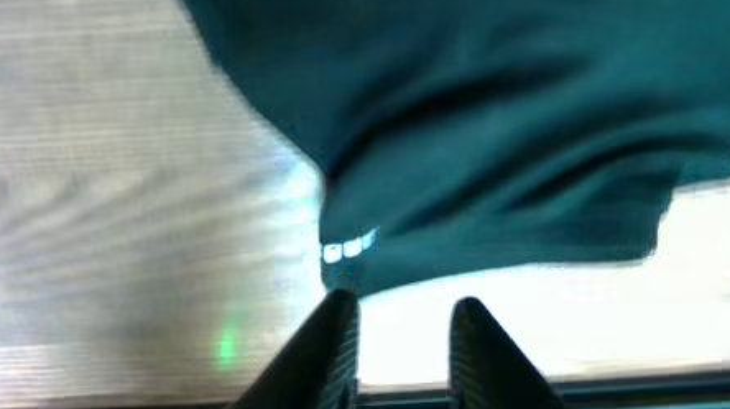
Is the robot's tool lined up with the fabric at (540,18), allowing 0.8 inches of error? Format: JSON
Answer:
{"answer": false}
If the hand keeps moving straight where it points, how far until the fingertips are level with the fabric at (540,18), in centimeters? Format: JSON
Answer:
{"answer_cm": 8.8}
